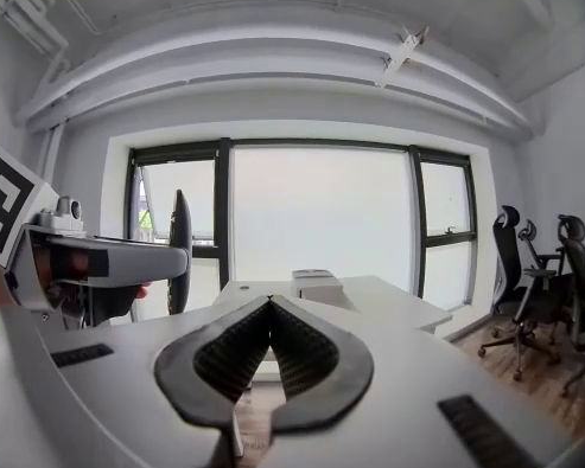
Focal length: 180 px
I need to know if the surface at (x=304, y=168) is closer than 40 inches to the camera.
No.

How far off is the surface at (x=318, y=294) from whoever took this picture? No need to be exact.
28 inches.

So how far away from us is the surface at (x=212, y=121) in this picture? No need to be exact.
37 inches.

If you measured straight from the surface at (x=400, y=155) to the surface at (x=418, y=193) with a ruler, what would you get? No need to be exact.
15 inches.

